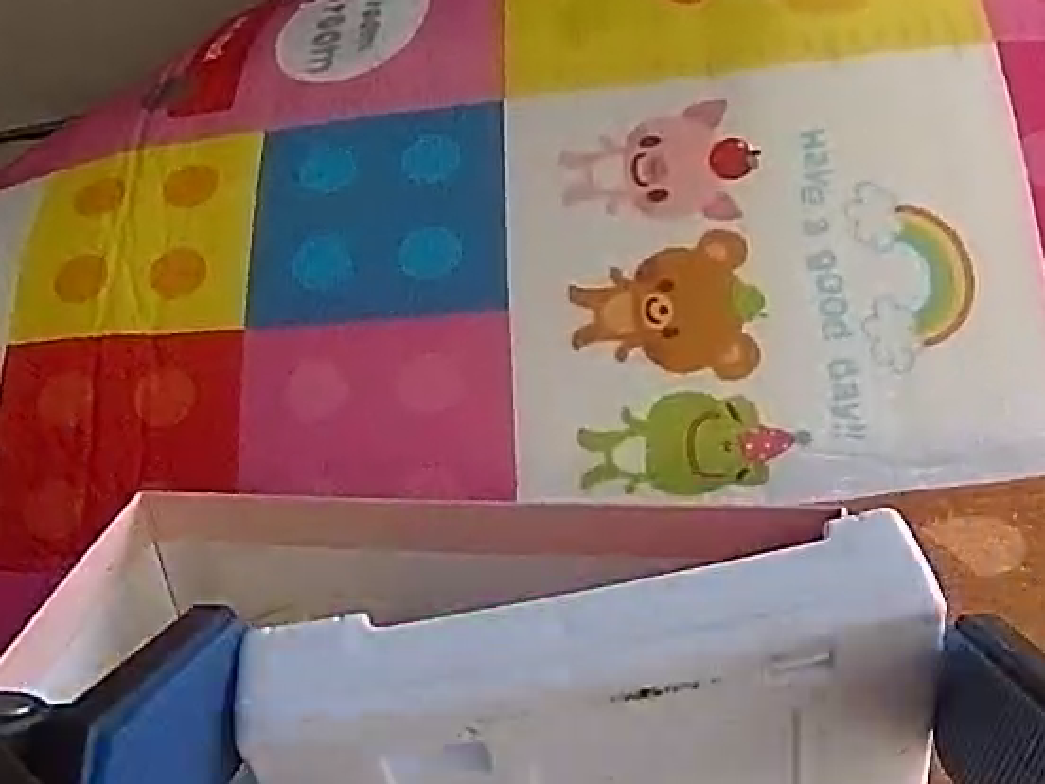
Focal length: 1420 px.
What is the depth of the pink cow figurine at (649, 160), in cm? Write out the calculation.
True size ≈ 7.6 cm
Edges: (561, 160), (760, 160)
Apparent size = 760 - 561 = 199 px
Distance = focal length × true size / apparent size = 1420 × 7.6 / 199 = 54.2 cm
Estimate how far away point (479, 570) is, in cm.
35.5
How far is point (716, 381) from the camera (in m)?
0.494
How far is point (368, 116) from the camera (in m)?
0.565
